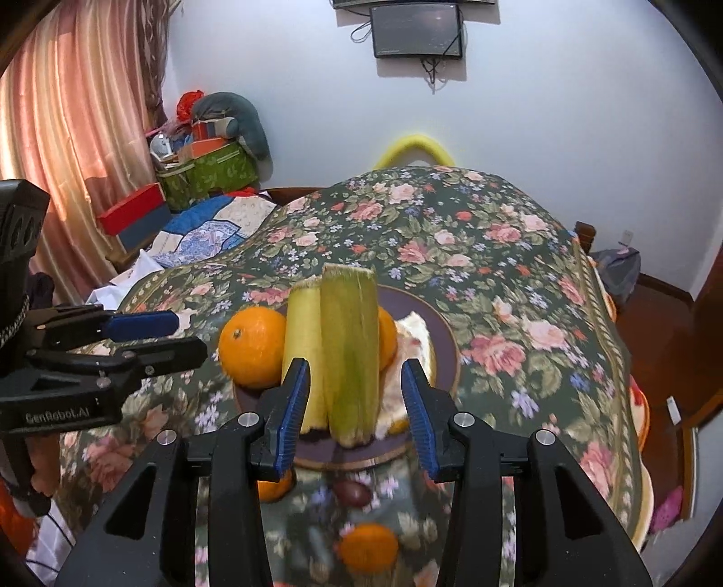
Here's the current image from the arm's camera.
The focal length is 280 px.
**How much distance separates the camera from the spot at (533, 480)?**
Approximately 5 cm

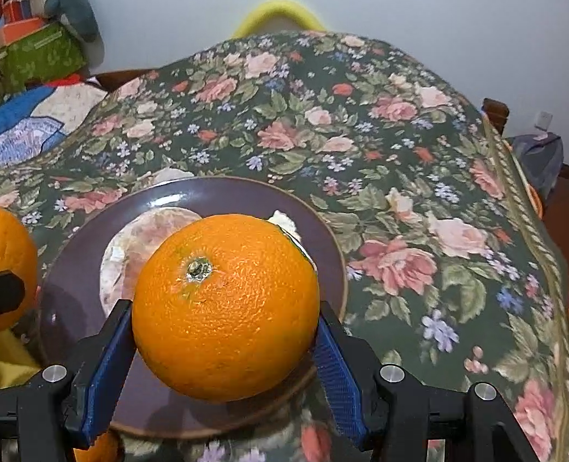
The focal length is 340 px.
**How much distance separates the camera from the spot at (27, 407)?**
Approximately 5 cm

